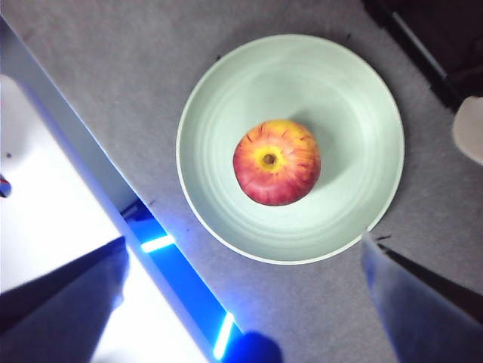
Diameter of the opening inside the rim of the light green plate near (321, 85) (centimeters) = 18.9
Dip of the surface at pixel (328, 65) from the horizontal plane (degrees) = 31
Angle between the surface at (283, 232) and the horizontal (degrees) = 17
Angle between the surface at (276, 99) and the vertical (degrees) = 85
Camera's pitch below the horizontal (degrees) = 78
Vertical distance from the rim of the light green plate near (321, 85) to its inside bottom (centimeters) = 1.9
